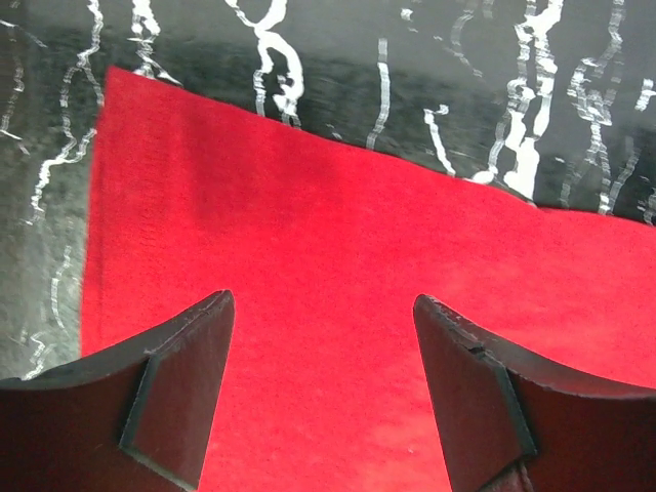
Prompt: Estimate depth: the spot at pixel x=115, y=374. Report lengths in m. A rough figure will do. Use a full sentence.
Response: The depth of the spot at pixel x=115, y=374 is 0.07 m.

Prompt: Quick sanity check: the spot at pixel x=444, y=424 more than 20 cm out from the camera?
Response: Nope.

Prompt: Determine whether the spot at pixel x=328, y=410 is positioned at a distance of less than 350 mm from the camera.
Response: Yep.

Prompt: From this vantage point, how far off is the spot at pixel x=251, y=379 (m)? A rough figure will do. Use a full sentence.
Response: The spot at pixel x=251, y=379 sits 0.21 m from the camera.

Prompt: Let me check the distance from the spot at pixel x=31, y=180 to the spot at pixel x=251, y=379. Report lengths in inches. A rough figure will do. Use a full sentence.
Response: The estimated distance from the spot at pixel x=251, y=379 to the spot at pixel x=31, y=180 is 5 in.

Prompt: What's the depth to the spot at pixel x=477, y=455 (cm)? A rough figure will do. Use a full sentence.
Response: Looking through the camera, the spot at pixel x=477, y=455 is about 9 cm away.

